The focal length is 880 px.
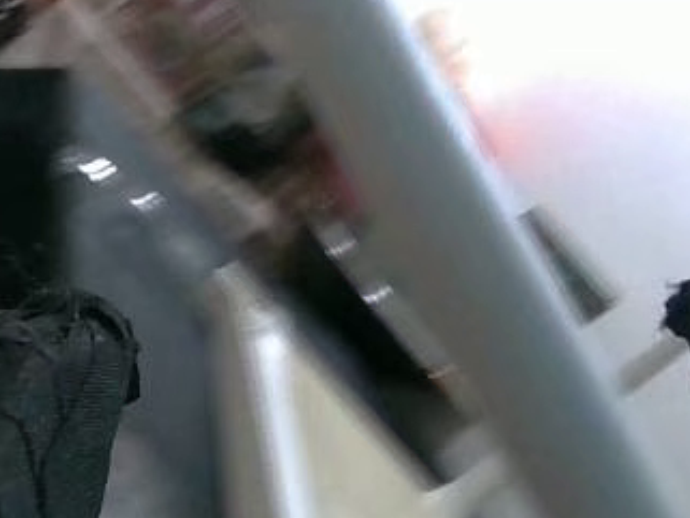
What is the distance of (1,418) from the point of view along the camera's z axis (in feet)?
0.228

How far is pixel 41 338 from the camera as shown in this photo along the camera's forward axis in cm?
8.2

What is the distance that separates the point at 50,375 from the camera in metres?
0.078

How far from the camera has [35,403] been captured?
0.074 m

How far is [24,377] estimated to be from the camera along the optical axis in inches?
2.94

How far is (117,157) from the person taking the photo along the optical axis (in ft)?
2.736
